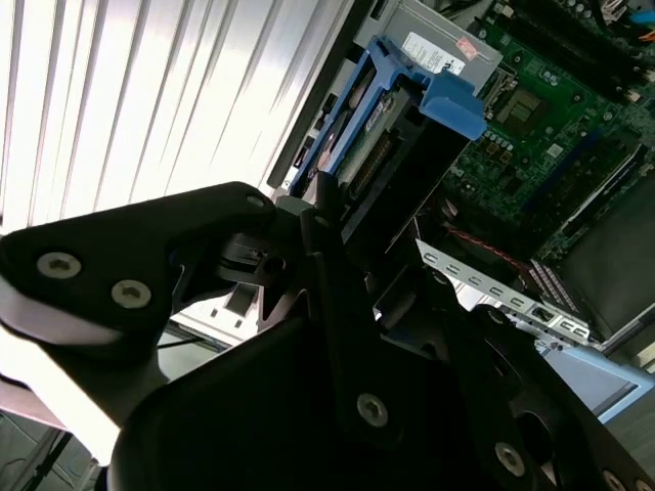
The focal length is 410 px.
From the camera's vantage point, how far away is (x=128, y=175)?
500 mm

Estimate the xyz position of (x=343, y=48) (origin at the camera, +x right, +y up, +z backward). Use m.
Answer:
(0.011, 0.124, -0.257)

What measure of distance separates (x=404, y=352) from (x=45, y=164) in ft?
1.861

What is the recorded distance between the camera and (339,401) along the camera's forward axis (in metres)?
0.064

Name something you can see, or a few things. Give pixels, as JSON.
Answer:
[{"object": "disk", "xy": [379, 152]}]

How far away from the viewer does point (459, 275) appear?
0.332 m

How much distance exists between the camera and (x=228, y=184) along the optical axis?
0.110 metres

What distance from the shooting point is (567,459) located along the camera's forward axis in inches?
3.39

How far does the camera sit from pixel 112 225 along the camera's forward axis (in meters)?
0.080

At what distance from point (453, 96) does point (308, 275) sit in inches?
2.47

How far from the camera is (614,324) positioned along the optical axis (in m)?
0.388

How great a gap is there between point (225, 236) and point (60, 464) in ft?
9.893

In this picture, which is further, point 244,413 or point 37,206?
point 37,206

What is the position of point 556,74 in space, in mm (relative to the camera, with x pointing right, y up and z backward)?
(223, 164, -389)

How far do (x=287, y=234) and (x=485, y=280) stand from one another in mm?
264

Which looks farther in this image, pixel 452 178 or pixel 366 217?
pixel 452 178

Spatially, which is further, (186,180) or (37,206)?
(37,206)

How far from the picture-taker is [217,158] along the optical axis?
0.480 m
